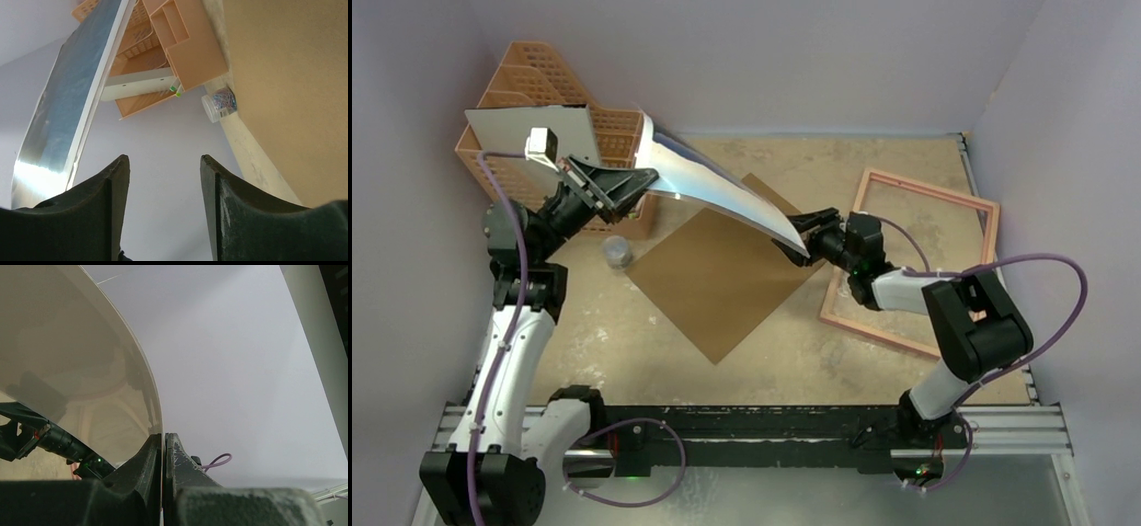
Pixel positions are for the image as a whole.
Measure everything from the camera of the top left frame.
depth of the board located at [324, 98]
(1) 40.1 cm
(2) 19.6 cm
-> (2)
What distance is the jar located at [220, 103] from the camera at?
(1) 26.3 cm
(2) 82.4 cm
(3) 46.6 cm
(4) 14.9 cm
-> (3)
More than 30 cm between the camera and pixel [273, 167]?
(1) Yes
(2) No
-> (1)
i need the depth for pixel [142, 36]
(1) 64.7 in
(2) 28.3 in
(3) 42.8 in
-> (2)
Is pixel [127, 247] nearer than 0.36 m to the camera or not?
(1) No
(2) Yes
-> (1)
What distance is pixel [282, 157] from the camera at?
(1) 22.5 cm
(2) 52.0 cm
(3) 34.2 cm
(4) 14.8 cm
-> (3)
